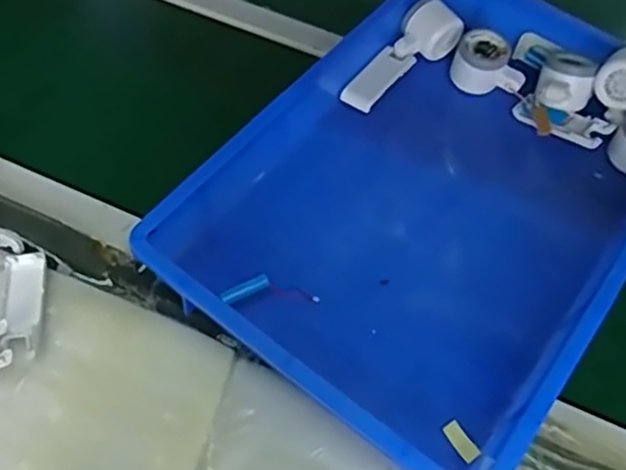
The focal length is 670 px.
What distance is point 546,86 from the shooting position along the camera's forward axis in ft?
2.467

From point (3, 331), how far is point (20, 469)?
0.118 meters

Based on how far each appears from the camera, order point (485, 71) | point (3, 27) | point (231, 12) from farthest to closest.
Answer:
1. point (3, 27)
2. point (231, 12)
3. point (485, 71)

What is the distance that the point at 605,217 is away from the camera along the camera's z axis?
732 mm

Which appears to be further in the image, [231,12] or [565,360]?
[231,12]

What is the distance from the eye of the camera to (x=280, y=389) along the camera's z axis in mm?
590

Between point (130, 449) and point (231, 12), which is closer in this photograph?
point (130, 449)

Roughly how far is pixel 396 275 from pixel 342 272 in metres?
0.054

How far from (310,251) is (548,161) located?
0.302 metres

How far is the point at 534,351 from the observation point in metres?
0.635

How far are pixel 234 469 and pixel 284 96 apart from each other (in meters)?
0.359

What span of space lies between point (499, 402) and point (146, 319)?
1.067 ft

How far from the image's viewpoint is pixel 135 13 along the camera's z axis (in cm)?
110.3

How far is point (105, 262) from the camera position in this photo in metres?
0.641

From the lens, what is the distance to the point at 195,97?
46.67 inches

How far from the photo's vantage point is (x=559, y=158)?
0.763 metres

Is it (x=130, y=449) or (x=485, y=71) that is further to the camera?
(x=485, y=71)

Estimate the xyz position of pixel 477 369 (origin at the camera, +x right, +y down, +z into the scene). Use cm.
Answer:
(14.9, 12.2, 61.9)

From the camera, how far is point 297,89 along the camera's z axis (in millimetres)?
691

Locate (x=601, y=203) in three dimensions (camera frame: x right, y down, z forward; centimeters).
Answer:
(31.0, -3.4, 74.1)

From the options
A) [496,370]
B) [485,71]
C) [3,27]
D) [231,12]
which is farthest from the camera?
[3,27]

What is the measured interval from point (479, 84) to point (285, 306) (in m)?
0.363

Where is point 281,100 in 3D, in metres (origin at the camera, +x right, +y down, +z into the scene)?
(-0.032, -0.136, 0.680)
